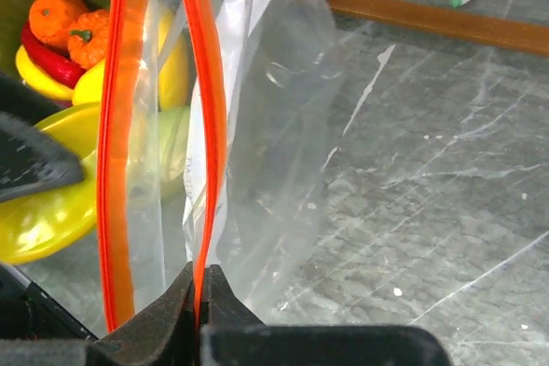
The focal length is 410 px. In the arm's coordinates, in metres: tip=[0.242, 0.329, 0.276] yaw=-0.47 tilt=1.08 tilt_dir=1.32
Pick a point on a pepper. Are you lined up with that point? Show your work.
Pepper: at (45, 219)
Where the gripper would land, going straight down: (316, 283)
Offset right in the image: about -0.075 m
Offset up in the image: about 0.025 m
Image right, in the arm's axes = (cos(yaw), sin(yaw)) = (cos(-0.47), sin(-0.47)) = (0.892, -0.453)
Image up, in the arm's axes = (-sin(yaw), cos(yaw)) = (0.453, 0.892)
Move = offset right * image right + offset up * image up = -0.075 * (0.892, -0.453) + 0.025 * (0.453, 0.892) = (-0.056, 0.056) m
New position = tip + move = (0.242, 0.329) + (-0.056, 0.056) = (0.186, 0.385) m
Length of the move = sqrt((-0.056)^2 + 0.056^2) = 0.079 m
Lined up (within 0.02 m)? 0.079 >= 0.02, so no
